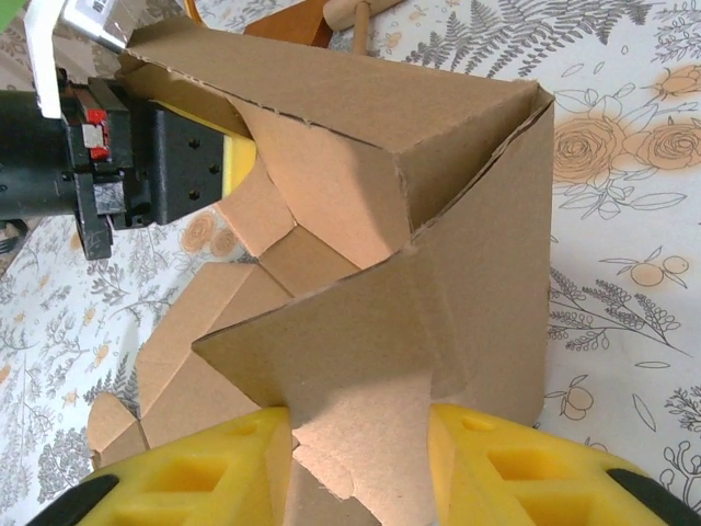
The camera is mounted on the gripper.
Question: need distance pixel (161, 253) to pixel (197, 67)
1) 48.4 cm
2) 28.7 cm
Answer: 2

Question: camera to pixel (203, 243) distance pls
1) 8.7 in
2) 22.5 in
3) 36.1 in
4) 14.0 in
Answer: 4

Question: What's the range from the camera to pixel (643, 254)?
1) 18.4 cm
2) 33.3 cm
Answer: 1

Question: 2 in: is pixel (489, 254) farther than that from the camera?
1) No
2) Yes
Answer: 2

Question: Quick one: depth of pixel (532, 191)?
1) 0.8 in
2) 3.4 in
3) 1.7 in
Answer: 2

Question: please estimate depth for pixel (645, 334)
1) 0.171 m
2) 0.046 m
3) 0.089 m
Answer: 1

